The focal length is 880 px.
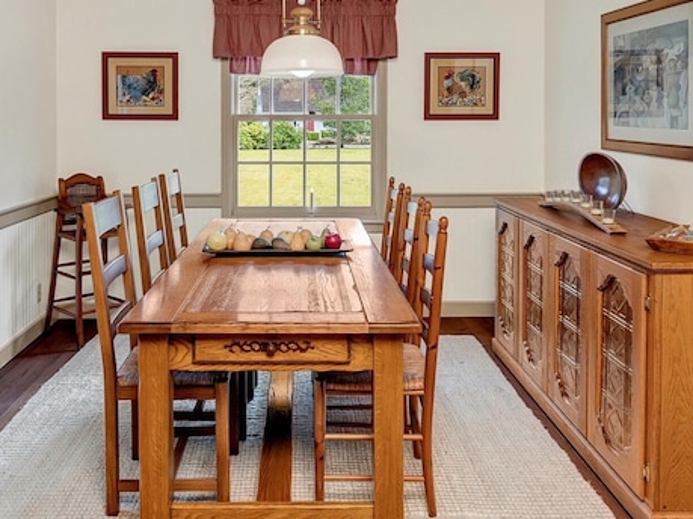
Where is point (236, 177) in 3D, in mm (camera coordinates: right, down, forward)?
(-759, -567, 6057)

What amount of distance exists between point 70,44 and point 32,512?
3.76 m

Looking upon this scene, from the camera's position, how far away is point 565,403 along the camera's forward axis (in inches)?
149

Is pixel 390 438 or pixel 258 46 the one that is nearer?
pixel 390 438

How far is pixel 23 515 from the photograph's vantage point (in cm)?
291

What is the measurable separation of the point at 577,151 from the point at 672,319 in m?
2.79

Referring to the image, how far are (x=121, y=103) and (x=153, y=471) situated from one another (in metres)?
3.82

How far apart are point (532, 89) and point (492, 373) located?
2.26m

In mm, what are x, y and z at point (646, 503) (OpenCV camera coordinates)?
(967, 785, 2903)

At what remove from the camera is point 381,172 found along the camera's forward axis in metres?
6.12

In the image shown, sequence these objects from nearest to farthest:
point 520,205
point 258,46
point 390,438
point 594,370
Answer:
1. point 390,438
2. point 594,370
3. point 520,205
4. point 258,46

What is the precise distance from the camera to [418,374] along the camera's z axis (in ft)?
9.66

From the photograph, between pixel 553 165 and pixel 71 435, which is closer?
pixel 71 435

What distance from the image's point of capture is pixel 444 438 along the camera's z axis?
3743 mm

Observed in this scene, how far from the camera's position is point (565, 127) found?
222 inches

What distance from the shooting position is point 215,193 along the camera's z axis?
600 centimetres

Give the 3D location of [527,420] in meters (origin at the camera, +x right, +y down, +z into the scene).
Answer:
(0.81, 0.72, 3.99)

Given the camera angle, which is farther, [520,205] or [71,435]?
[520,205]

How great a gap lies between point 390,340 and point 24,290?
3.35m

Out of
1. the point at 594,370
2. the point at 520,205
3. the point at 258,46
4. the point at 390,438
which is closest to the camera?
the point at 390,438

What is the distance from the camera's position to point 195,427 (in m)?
3.26

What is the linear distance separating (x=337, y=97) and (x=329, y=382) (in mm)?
3518

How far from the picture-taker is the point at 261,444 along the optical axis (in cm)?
356
